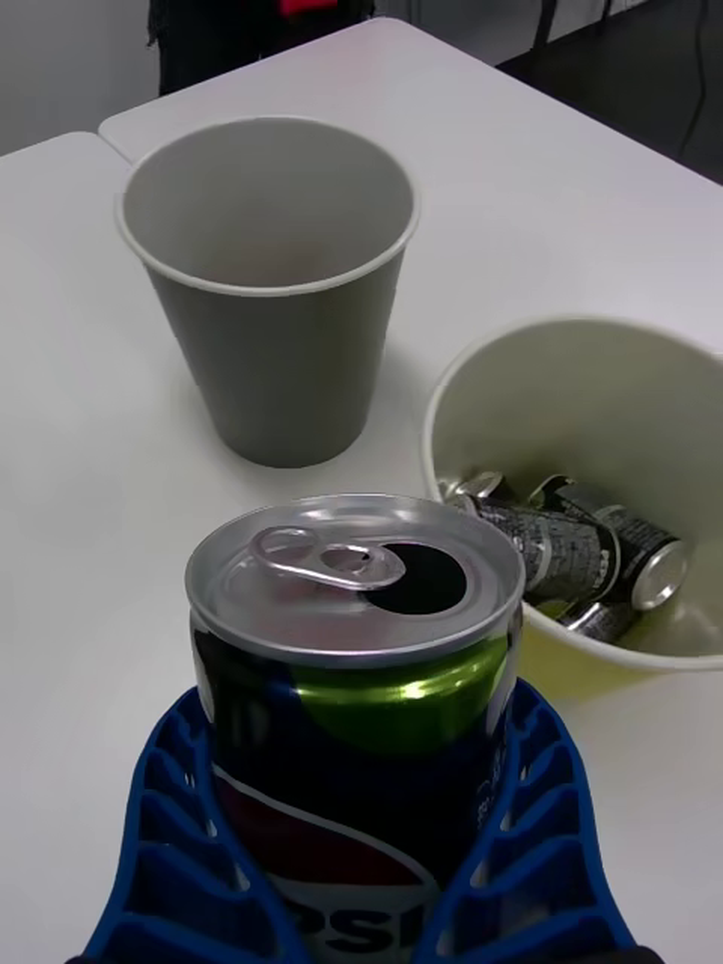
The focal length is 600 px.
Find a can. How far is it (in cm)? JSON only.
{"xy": [651, 567], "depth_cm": 38.1}
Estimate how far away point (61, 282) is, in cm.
67.2
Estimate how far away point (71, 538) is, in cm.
50.5
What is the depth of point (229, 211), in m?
0.502
